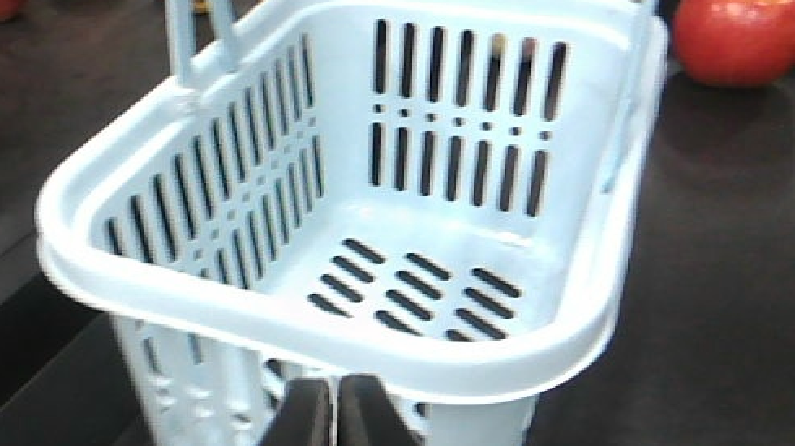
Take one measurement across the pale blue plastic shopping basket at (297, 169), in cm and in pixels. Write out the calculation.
True size: about 20.1 cm
Edge pixels: (81, 146), (634, 206)
Size in pixels = sqrt((634 - 81)^2 + (206 - 146)^2) = 556 px
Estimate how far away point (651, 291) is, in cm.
46.5
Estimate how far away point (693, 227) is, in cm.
50.9
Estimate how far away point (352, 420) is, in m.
0.10
